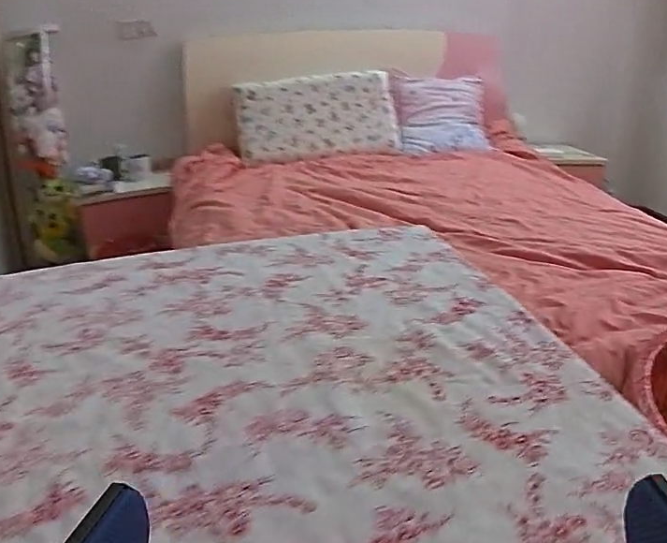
Question: Which is the far one, the spot at x=536, y=248 or the floral tablecloth seen at x=206, y=424?
Answer: It's the spot at x=536, y=248.

Question: What depth would a depth sensor at the camera report for the spot at x=434, y=130?
Answer: Somewhere near 8.0 ft.

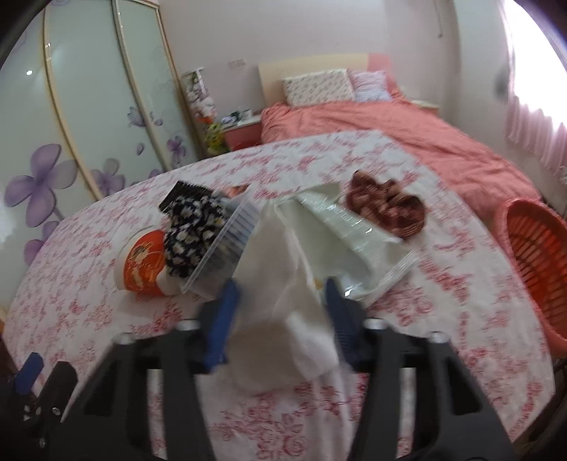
Question: Which is the far one, the brown ruffled scrunchie seen at x=386, y=207 or the spot at x=189, y=154?
Answer: It's the spot at x=189, y=154.

Question: What depth would a depth sensor at the camera report for the crumpled white paper napkin seen at x=280, y=284?
Answer: Somewhere near 0.4 ft.

